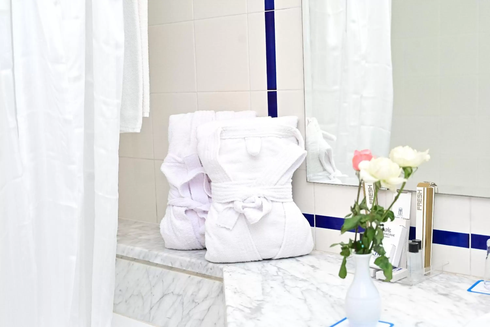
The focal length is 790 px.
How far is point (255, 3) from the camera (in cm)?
204.4
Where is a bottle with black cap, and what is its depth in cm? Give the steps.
Location: (414, 262)
Endpoints: (413, 241), (415, 281)
Span in the image = √((415 - 413)² + (281 - 241)²) = 40 px
Real span ≈ 8.8 cm
Distance from the camera = focal length × real span / span in the image = 790 × 8.8 / 40 = 173.8 cm
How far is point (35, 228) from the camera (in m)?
1.71
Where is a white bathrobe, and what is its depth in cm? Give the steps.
Location: (253, 189)
Endpoints: (248, 120), (259, 259)
Span in the image = √((259 - 248)² + (259 - 120)²) = 139 px
Real span ≈ 33.6 cm
Distance from the camera = focal length × real span / span in the image = 790 × 33.6 / 139 = 191.0 cm
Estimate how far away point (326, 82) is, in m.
1.96
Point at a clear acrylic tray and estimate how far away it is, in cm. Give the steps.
Location: (408, 280)
Endpoints: (346, 267), (443, 271)
Span in the image = √((443 - 346)² + (271 - 267)²) = 97 px
Real span ≈ 22.2 cm
Distance from the camera = focal length × real span / span in the image = 790 × 22.2 / 97 = 180.8 cm
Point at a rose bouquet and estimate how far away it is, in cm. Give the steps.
Location: (376, 212)
Endpoints: (343, 278), (396, 147)
Span in the image = √((396 - 343)² + (278 - 147)²) = 141 px
Real span ≈ 25.8 cm
Distance from the camera = focal length × real span / span in the image = 790 × 25.8 / 141 = 144.6 cm
